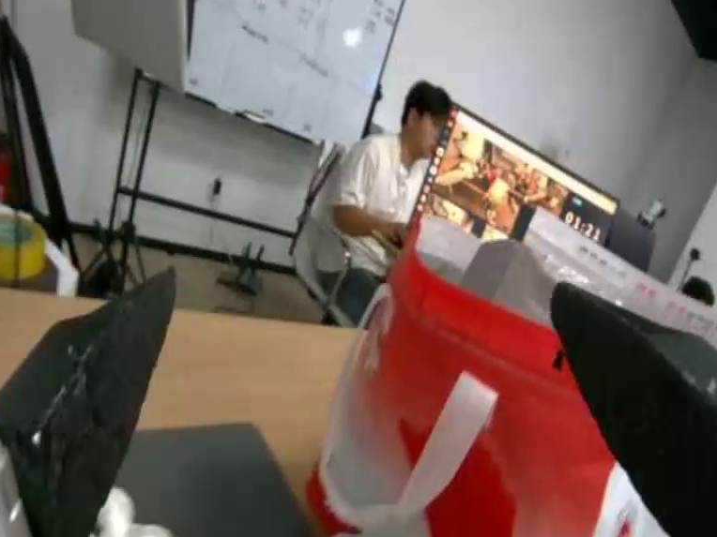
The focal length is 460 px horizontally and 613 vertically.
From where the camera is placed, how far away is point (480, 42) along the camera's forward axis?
371.9 cm

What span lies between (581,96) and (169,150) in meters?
3.923

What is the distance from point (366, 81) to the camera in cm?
325.8

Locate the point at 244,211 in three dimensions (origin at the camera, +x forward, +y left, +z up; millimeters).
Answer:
(3223, 817, 306)

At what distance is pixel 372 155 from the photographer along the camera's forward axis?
217.9cm

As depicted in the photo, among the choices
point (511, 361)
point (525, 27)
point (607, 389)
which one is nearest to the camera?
point (607, 389)

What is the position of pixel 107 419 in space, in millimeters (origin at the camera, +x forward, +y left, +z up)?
(85, 49, -22)

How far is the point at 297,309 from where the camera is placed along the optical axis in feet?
10.494

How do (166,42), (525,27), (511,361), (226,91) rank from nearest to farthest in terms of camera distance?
(511,361) < (166,42) < (226,91) < (525,27)

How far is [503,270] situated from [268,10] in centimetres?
252.9

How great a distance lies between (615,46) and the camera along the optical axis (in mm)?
4734

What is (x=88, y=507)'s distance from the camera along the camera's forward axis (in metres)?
0.079

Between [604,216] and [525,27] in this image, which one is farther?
[525,27]

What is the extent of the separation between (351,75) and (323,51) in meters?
0.264

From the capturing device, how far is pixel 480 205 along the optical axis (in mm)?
1616

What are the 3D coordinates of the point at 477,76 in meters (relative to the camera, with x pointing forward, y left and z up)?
(3.810, -0.947, 1.162)

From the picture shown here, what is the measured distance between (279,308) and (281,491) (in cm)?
259.5

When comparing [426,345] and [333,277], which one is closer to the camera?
[426,345]

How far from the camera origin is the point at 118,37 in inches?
58.23

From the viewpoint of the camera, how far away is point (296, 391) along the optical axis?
693 millimetres

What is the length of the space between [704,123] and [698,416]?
6.337 meters

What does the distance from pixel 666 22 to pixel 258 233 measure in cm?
470.6

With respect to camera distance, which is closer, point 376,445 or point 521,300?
point 376,445
